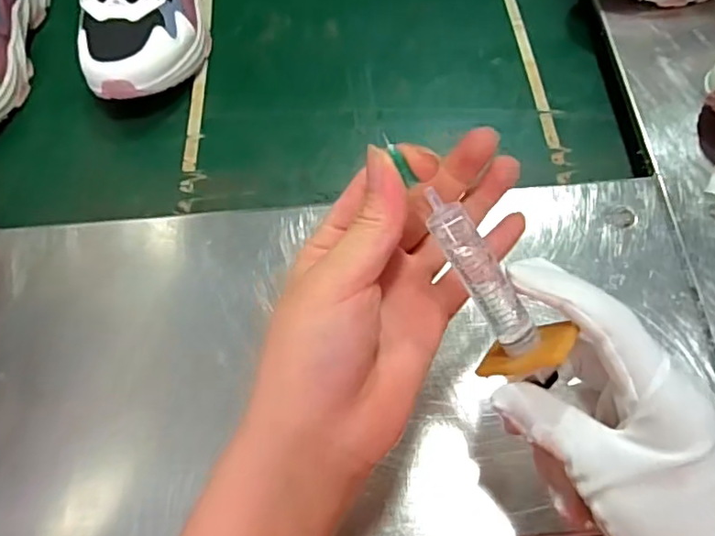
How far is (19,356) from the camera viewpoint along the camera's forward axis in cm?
52.8

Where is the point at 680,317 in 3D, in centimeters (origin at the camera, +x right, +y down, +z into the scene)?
(21.8, 3.3, 38.8)

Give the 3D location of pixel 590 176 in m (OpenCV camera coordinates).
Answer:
(0.196, -0.077, 0.482)

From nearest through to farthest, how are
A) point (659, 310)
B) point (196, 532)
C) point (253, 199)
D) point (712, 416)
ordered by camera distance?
point (712, 416) < point (196, 532) < point (659, 310) < point (253, 199)

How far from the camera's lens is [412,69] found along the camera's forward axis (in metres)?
0.567

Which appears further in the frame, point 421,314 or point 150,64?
point 150,64

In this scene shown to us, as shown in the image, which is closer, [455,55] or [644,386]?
[644,386]

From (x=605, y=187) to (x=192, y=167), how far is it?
0.338 metres

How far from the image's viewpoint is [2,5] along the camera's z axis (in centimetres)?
57.4

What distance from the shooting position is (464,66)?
22.12 inches

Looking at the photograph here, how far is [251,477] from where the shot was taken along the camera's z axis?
0.253m

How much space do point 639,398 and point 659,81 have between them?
1.241ft

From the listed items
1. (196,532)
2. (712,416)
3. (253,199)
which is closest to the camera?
(712,416)

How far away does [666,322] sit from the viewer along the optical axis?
15.27 inches

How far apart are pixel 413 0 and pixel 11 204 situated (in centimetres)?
41.3

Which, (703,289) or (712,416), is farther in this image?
(703,289)

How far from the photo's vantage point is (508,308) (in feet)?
0.798

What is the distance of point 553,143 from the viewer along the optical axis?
506 mm

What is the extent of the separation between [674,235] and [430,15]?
33.5 centimetres

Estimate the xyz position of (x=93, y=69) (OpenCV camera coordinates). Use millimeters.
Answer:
(-213, -168, 530)

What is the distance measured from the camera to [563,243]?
0.421 meters

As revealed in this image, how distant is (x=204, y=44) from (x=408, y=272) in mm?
412

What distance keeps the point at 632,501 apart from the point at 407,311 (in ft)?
0.381
